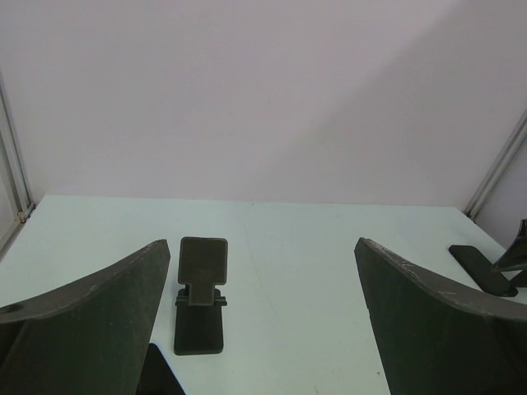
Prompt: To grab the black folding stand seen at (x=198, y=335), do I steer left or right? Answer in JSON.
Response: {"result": "left"}

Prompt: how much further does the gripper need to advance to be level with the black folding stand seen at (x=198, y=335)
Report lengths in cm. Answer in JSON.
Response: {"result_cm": 6.4}

